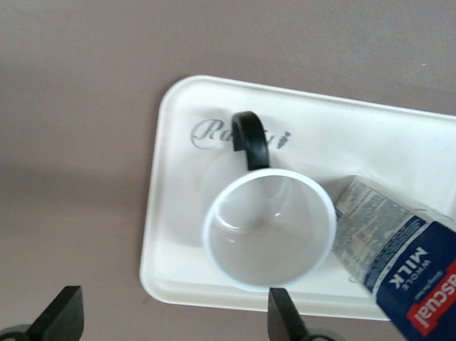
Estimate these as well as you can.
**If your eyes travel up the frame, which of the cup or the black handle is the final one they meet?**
The black handle

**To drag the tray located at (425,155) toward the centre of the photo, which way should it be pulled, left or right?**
Left

